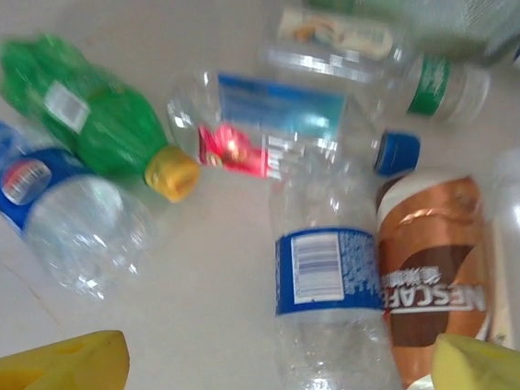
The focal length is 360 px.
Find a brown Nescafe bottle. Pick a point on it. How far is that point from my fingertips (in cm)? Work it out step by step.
Where the fingertips would meet: pixel (281, 350), depth ≈ 9.4 cm
Brown Nescafe bottle: pixel (432, 248), depth ≈ 17.8 cm
Ahead = object depth - fingertip depth = 17.8 - 9.4 = 8.4 cm
Right of the fingertips ≈ 7.5 cm
Down from the fingertips ≈ -2.0 cm
Straight-line distance = sqrt(ahead^2 + right^2 + down^2) = sqrt(8.4^2 + 7.5^2 + (-2.0)^2) = 11.4 cm
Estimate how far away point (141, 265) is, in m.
0.234
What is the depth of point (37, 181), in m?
0.195
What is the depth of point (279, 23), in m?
0.245
